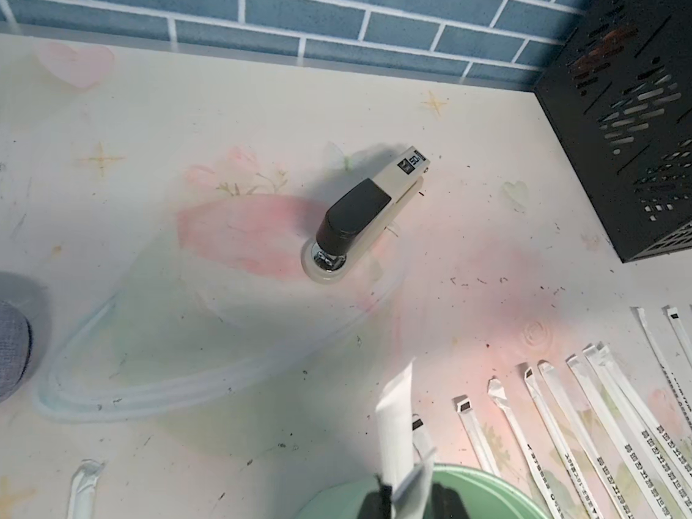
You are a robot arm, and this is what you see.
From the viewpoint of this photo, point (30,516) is 246mm away.
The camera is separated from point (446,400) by 317mm.
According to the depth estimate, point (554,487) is 305mm from the camera.
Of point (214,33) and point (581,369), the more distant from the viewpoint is point (214,33).
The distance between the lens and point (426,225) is 387mm.
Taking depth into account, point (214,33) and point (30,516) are 385mm apart.
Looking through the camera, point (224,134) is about 379mm away.
